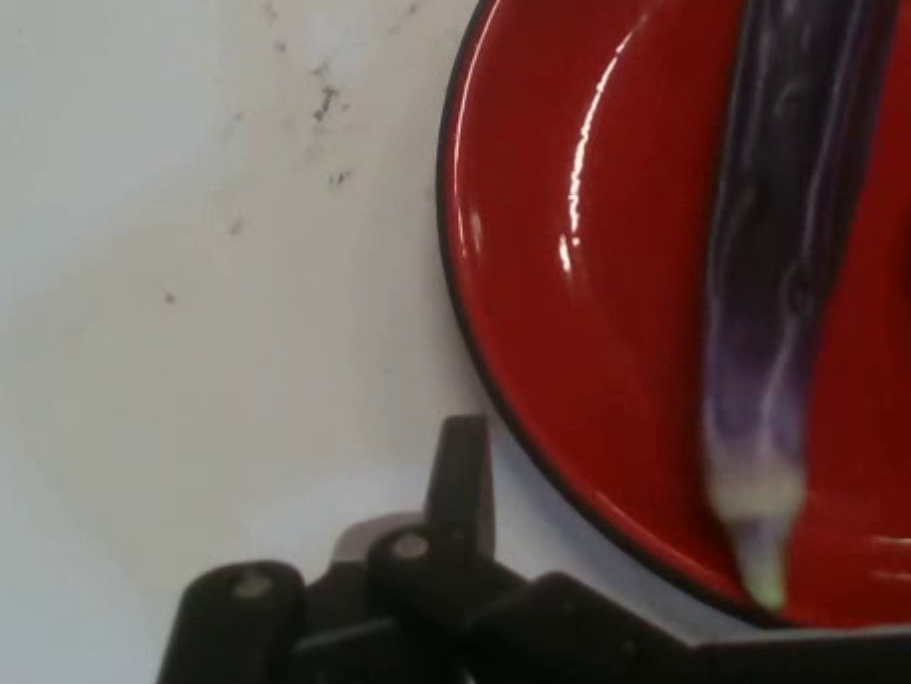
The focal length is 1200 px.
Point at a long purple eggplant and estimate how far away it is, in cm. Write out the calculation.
Pixel: (798, 176)
Edge pixels: (714, 209), (848, 234)
Span in pixels = sqrt((848 - 714)^2 + (234 - 209)^2) = 136 px
Physical span: about 3.5 cm
Distance from the camera = focal length * physical span / span in pixels = 1200 * 3.5 / 136 = 30.9 cm
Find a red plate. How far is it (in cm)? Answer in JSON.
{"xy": [569, 156], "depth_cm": 35.1}
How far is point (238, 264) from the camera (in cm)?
37.3
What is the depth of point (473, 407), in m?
0.343
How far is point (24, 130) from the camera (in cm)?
40.4
